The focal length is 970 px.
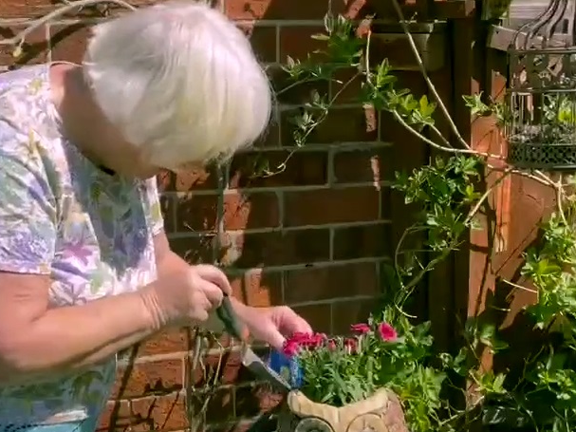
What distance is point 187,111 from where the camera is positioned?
143 cm

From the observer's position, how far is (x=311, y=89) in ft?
8.15

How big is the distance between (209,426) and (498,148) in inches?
41.0

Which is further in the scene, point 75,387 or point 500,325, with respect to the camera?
point 500,325

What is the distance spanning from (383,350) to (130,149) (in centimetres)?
94

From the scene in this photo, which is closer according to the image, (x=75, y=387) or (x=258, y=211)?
(x=75, y=387)

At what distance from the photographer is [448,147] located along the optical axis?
2464mm

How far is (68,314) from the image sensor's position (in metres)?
1.46

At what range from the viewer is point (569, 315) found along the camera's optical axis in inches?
101

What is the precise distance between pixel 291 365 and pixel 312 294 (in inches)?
26.5

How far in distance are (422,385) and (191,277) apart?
1.00 meters

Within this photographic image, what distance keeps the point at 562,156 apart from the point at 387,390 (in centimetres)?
62

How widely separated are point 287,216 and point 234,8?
542 millimetres

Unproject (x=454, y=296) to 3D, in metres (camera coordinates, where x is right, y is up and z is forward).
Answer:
(0.45, -0.22, 2.61)

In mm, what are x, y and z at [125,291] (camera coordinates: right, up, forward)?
(-269, -126, 1609)

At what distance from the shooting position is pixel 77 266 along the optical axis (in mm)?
1563

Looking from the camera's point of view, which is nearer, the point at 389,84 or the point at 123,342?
the point at 123,342

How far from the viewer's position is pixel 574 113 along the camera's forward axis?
215 cm

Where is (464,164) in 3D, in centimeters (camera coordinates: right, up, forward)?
(44, 13, 245)

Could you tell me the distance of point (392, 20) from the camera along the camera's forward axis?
8.18 feet

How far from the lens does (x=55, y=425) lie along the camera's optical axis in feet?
5.30
